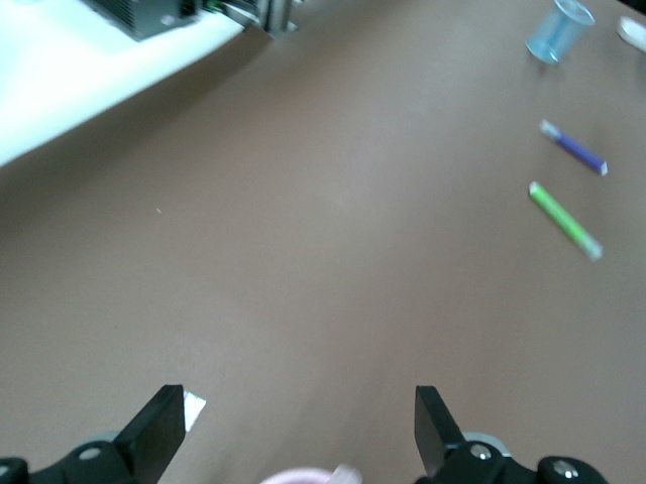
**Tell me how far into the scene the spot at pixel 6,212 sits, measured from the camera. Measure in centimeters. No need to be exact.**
35 centimeters.

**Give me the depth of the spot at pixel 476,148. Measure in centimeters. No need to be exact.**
60 centimeters.

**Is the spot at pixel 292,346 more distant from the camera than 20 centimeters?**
Yes.

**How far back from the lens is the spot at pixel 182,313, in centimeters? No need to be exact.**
35 centimeters.

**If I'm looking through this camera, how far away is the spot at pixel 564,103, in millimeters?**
770 millimeters.

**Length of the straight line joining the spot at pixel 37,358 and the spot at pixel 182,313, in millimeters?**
109 millimeters.

